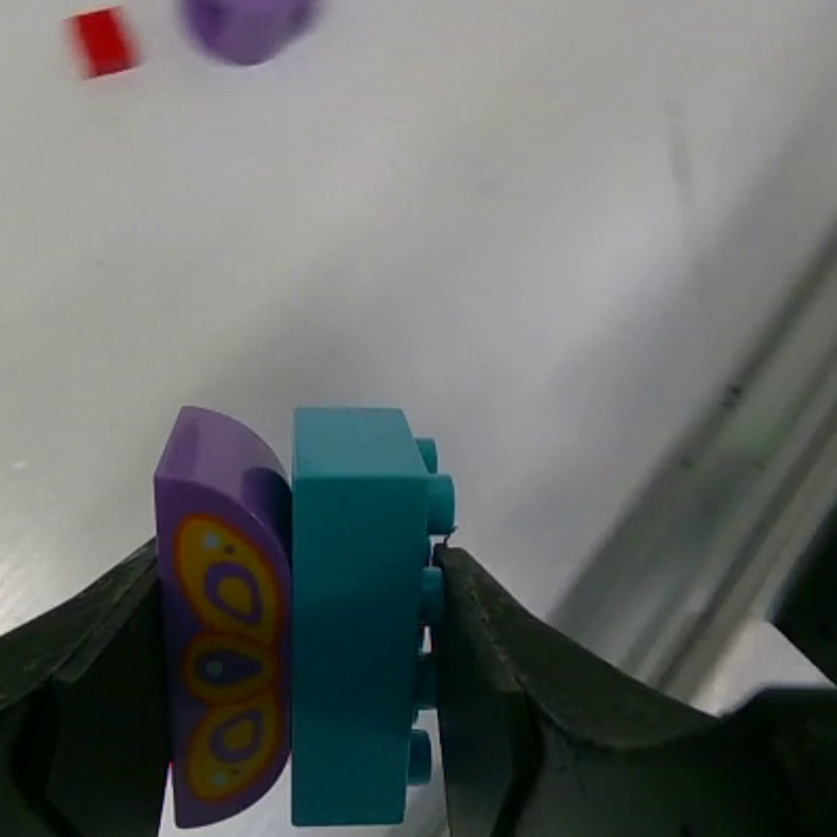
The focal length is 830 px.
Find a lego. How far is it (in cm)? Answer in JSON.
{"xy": [373, 499], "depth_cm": 11.6}
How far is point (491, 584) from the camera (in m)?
0.12
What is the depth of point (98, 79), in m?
0.27
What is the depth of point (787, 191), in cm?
34.4
